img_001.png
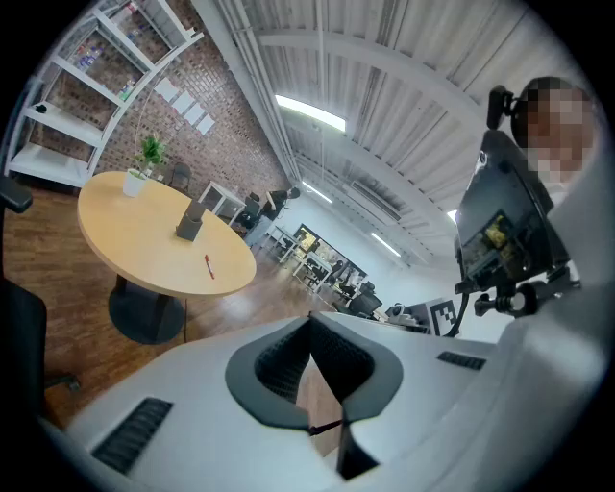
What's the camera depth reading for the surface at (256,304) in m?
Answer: ~1.43 m
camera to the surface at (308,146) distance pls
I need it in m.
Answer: ~3.10 m
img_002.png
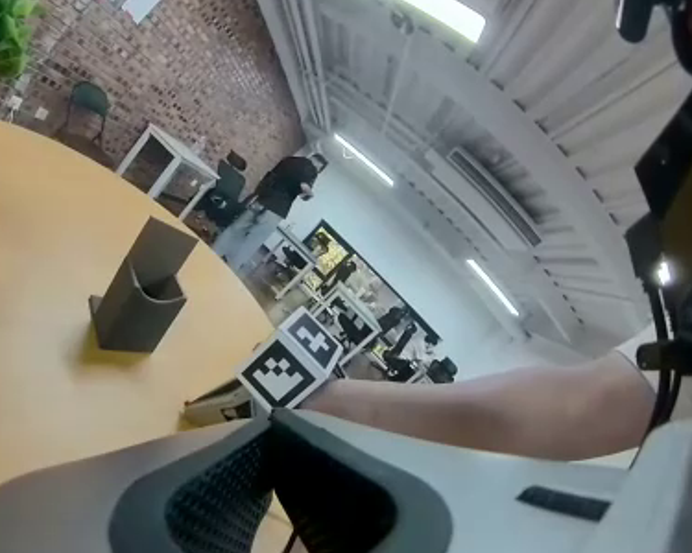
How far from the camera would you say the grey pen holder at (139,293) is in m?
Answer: ~0.23 m
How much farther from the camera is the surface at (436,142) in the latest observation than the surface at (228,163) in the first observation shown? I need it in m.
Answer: 0.65 m
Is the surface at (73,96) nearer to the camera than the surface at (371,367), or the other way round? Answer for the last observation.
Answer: The surface at (73,96)
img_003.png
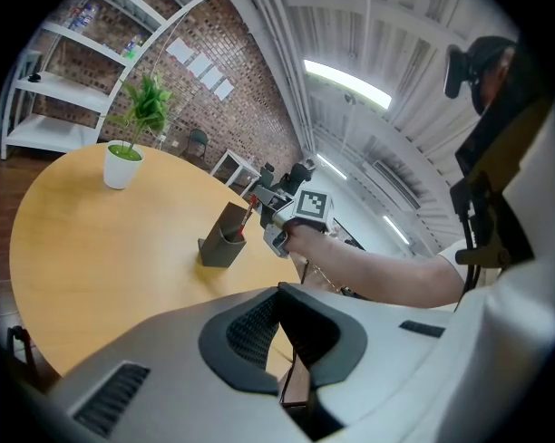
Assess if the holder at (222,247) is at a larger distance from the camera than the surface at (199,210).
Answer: No
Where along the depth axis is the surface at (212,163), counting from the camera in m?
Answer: ~2.31 m
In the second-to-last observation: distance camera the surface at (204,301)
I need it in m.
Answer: ~0.52 m
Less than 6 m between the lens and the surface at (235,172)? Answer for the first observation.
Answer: Yes
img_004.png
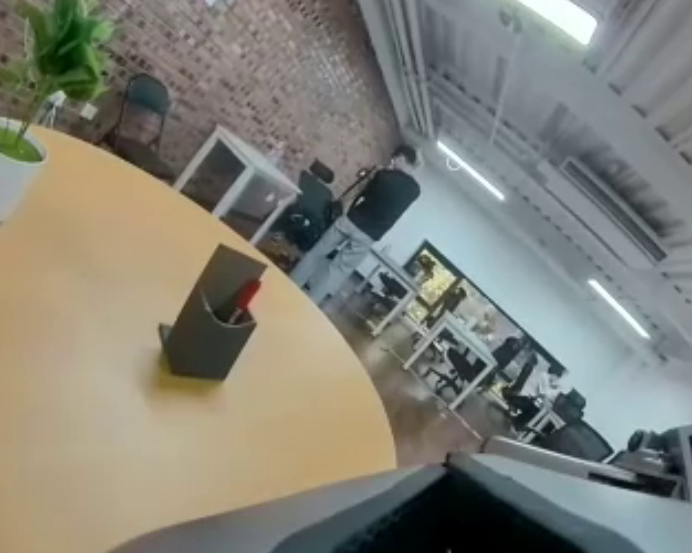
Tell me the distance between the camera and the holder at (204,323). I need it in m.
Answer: ~0.38 m
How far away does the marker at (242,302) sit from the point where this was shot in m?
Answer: ~0.44 m
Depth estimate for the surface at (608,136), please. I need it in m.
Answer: ~1.67 m
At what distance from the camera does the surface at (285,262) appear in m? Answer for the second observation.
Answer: ~4.25 m
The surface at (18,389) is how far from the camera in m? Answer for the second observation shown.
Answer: ~0.12 m
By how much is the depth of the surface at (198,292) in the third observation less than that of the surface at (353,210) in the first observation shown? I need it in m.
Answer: 4.07 m
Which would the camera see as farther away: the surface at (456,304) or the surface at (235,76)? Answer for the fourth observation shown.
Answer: The surface at (456,304)
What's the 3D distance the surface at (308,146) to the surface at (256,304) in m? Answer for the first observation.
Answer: ~3.47 m
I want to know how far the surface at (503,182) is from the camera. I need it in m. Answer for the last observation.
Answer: ~3.90 m
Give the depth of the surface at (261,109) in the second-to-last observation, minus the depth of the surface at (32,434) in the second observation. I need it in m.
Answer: 1.96 m
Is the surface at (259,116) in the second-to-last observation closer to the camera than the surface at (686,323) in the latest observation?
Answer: Yes
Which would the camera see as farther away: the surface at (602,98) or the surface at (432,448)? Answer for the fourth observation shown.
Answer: The surface at (432,448)
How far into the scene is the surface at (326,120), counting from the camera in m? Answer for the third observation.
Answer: ~2.62 m
